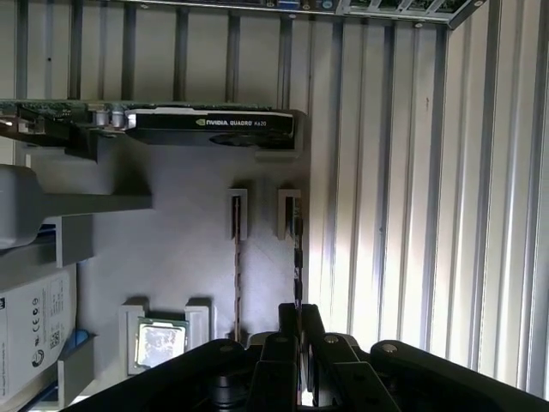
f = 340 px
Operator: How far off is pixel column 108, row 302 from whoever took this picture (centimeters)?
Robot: 25.1 cm.
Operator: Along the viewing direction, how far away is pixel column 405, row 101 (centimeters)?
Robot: 25.6 cm.
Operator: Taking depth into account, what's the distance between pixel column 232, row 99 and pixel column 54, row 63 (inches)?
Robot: 5.3 in.
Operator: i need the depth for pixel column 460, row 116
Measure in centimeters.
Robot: 25.9 cm.
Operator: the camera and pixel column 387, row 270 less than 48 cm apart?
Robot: Yep.
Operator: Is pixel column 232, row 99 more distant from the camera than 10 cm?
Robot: Yep.
